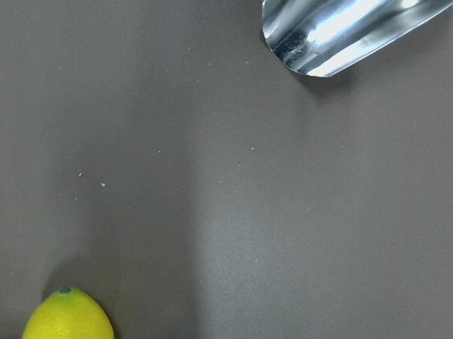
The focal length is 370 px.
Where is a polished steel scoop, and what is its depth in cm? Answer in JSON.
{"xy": [334, 9], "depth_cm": 24.7}
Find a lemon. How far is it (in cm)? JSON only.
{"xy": [69, 314], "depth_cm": 25.9}
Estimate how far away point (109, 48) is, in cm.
28.0
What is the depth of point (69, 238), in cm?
29.9
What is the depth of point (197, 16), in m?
0.273
